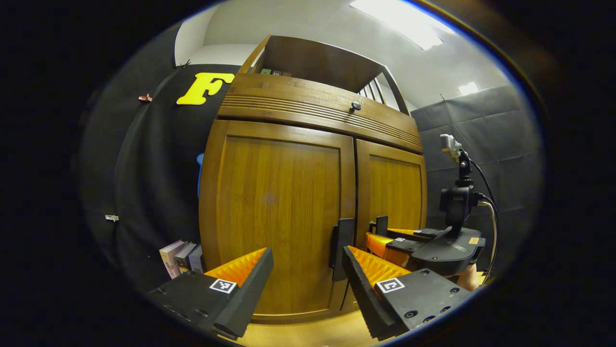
what is the distance from camera to the spot at (x=287, y=97) minus the distance to the spot at (x=239, y=254)
No need to be exact. Spell it out.
seven centimetres
I need to know if the shoe cabinet at (x=308, y=97) is closer than 60 centimetres to the camera. True or false?
true
If I'm looking through this camera, how far away is the spot at (x=303, y=200)? No need to be exact. Spell it out.
twenty-six centimetres
Tell me the distance from the viewpoint to the spot at (x=322, y=200). No need to be exact. Spell it out.
twenty-seven centimetres
Need depth of the spot at (x=233, y=152) from the camera. No need to be exact. Spell it out.
twenty-three centimetres
For this image, determine the depth of the spot at (x=239, y=86). No need to be exact. Spell it out.
twenty-five centimetres
